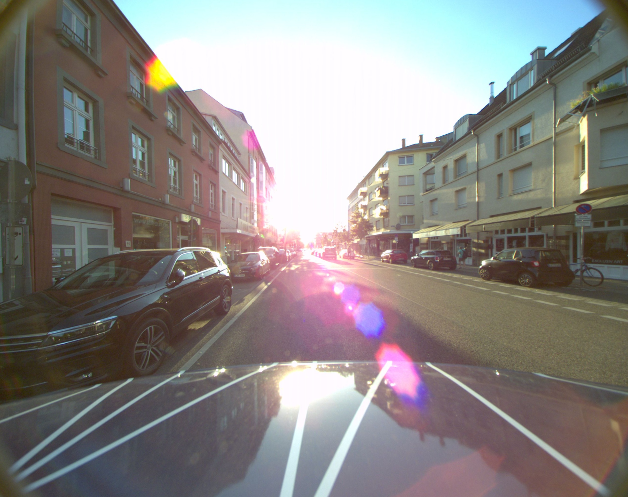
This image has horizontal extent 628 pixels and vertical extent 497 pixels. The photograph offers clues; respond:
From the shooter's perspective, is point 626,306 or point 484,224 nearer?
point 626,306

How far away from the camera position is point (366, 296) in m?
7.39

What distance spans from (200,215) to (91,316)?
1292 centimetres

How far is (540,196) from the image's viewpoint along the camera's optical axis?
12.5 metres

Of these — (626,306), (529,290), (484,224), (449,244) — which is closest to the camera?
(626,306)

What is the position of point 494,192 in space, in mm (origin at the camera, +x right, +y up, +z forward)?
(12600, 4130, 15499)

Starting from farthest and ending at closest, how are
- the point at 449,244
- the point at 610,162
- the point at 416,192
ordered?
1. the point at 416,192
2. the point at 449,244
3. the point at 610,162

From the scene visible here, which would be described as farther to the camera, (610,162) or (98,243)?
(610,162)

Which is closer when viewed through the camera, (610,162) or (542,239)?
(610,162)

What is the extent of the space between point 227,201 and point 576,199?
863 inches

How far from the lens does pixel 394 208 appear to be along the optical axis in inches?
1345

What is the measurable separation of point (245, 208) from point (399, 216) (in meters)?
22.8

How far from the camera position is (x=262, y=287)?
988 cm

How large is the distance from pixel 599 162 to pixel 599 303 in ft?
22.9

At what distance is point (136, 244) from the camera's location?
939cm

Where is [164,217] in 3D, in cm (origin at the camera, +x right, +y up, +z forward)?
(-712, 157, 1044)

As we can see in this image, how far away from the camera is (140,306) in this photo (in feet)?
9.30

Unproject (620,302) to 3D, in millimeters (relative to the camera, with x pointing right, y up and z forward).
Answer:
(9213, -1544, 6656)

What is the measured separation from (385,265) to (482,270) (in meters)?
9.65

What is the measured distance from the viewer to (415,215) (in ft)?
110

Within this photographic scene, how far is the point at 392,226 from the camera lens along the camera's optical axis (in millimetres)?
34313

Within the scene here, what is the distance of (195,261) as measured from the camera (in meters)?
4.55

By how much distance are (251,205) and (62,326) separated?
25.9 meters
